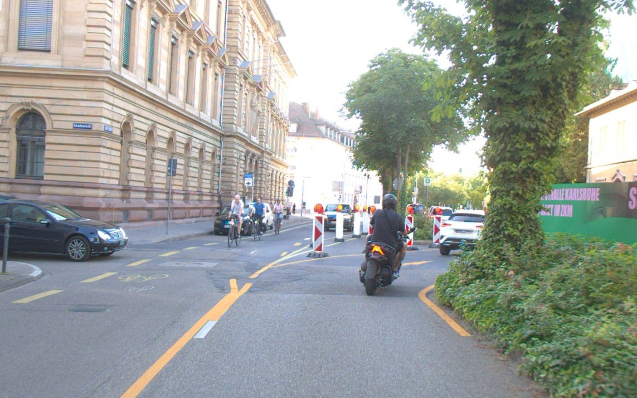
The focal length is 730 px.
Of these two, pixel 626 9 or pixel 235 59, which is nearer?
pixel 626 9

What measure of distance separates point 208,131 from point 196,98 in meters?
3.19

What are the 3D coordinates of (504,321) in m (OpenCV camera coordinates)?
(2.13, 1.34, 8.46)

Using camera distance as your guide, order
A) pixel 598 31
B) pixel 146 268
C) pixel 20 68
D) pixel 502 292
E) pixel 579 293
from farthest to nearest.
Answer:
pixel 20 68
pixel 146 268
pixel 598 31
pixel 502 292
pixel 579 293

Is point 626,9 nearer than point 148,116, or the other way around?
point 626,9

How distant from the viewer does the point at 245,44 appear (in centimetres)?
5185

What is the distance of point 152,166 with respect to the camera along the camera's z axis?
34.1 metres

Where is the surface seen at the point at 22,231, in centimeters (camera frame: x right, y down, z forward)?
(-741, 79, 1815)

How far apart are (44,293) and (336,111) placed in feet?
134

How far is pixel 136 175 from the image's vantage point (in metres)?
31.3

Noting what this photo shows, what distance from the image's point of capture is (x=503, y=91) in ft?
35.1

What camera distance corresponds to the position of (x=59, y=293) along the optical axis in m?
12.2

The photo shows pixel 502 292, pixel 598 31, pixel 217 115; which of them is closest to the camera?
pixel 502 292

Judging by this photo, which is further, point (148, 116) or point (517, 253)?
point (148, 116)

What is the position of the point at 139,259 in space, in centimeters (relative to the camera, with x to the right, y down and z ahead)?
(-460, 147, 1866)

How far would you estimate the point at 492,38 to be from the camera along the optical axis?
38.2 ft

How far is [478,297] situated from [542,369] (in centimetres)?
282

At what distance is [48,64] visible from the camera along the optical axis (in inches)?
1067

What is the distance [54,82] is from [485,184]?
67.2 ft

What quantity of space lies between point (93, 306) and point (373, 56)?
3082 cm

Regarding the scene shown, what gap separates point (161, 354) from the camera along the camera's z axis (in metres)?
7.42

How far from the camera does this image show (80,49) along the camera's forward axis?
2724 cm

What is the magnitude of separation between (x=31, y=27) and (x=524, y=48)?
21.9m
